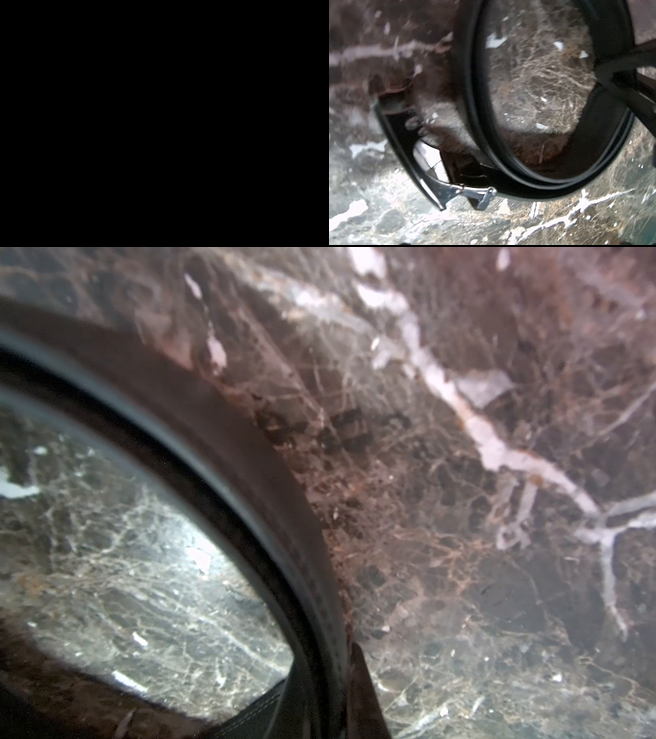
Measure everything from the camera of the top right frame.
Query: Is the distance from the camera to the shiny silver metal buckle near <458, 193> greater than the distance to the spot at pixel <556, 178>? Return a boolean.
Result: False
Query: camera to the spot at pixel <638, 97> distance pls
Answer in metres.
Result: 0.146m from the camera.
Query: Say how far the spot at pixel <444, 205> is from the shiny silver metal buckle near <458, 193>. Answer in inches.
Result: I get 0.4in.
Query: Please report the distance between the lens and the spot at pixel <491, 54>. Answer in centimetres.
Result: The depth is 14.5cm.
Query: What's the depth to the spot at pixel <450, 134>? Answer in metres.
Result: The camera is 0.147m from the spot at pixel <450, 134>.
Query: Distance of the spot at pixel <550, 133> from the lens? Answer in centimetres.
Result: Somewhere near 18.2cm.
